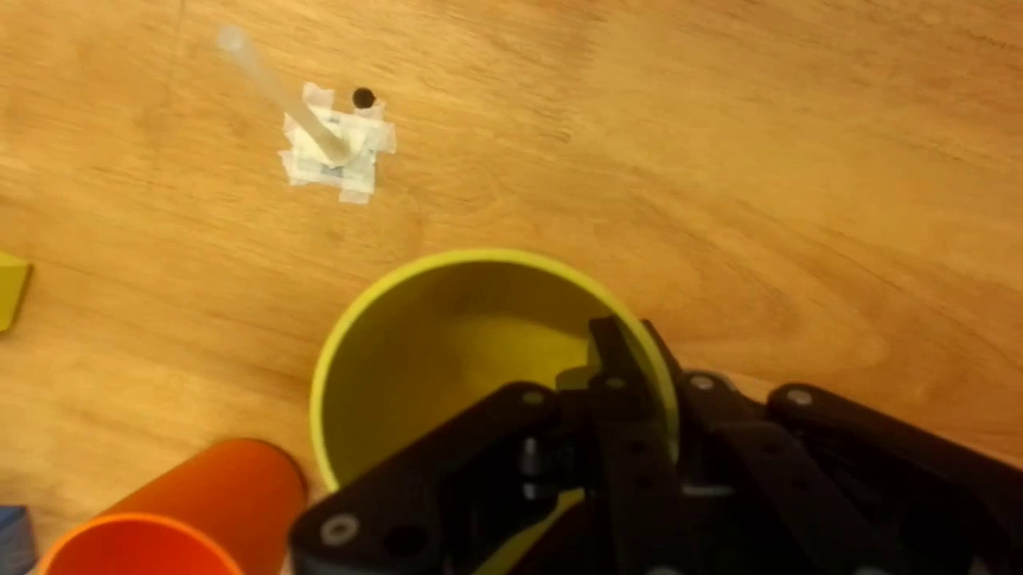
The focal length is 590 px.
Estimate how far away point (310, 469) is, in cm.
28.7
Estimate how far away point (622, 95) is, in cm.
25.0
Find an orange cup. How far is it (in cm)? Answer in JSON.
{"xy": [224, 495], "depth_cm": 22.7}
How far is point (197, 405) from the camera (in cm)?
28.1
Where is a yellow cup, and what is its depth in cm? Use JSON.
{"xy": [471, 343], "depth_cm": 19.9}
